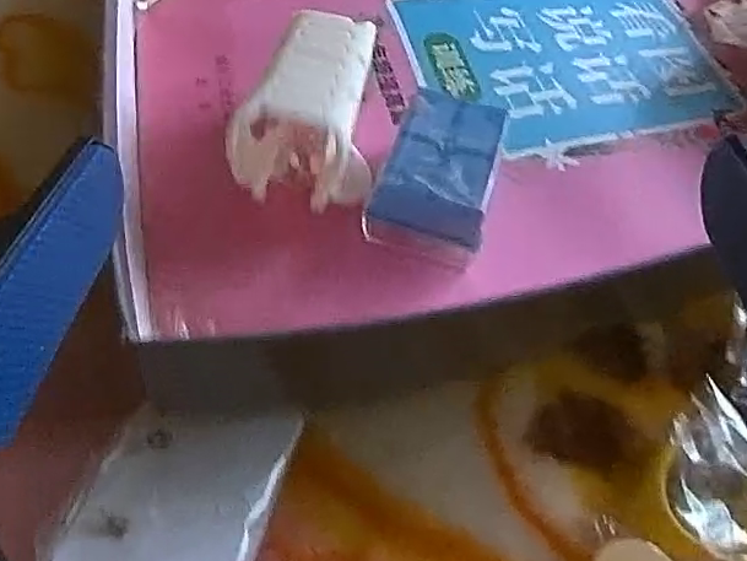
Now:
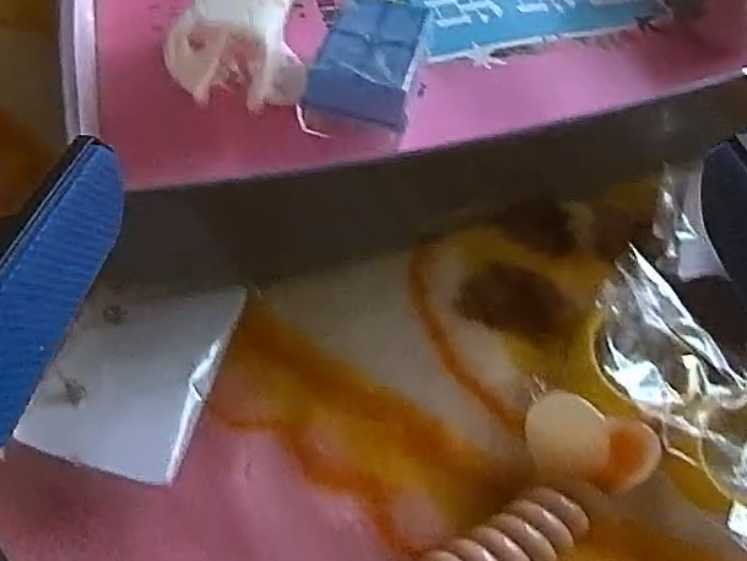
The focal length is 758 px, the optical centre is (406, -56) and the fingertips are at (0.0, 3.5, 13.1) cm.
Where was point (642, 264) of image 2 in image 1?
[716, 395]
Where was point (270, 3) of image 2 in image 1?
[341, 96]
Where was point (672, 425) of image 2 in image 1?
out of view
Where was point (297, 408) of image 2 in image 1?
[356, 543]
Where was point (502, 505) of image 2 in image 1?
out of view
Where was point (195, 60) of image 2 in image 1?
[256, 152]
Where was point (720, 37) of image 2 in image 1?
out of view
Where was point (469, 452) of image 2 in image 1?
out of view
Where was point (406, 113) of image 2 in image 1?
[481, 231]
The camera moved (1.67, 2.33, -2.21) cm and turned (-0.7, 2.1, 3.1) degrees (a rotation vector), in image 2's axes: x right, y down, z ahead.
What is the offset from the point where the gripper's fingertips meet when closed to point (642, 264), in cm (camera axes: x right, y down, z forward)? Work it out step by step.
Same point in image 1: (716, 395)
Lens distortion: too large to triangulate
Depth: about 17.9 cm
Right of the camera: about 6.2 cm
Down from the camera: about 8.4 cm
From the fingertips = (right, down, depth) - fingertips = (6.2, 8.4, 17.9) - (0.0, 3.5, 13.1) = (6.2, 4.9, 4.8) cm
Between the fingers? no
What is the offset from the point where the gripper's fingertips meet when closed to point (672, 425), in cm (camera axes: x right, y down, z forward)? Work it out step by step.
Same point in image 1: out of view, so can't triangulate
Depth: about 14.4 cm
Right of the camera: about 6.3 cm
Down from the camera: about 11.3 cm
From the fingertips = (right, down, depth) - fingertips = (6.3, 11.3, 14.4) - (0.0, 3.5, 13.1) = (6.3, 7.8, 1.3) cm
Between the fingers? no
